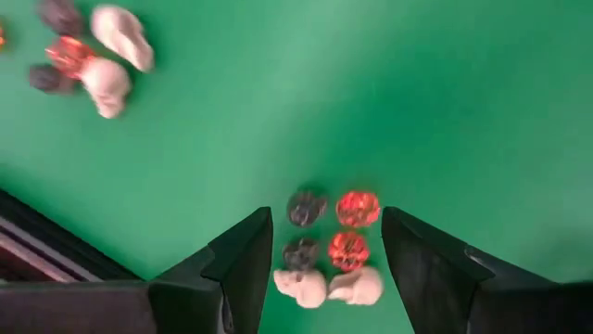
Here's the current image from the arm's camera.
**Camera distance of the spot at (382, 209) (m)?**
Around 0.153 metres

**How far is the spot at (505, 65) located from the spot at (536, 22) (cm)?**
Around 2.0 centimetres

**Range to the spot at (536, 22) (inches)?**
Around 5.0 inches

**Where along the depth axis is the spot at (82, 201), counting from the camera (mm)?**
Around 178 millimetres

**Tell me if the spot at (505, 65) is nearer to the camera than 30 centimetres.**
Yes

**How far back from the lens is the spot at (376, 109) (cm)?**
Around 14.3 centimetres

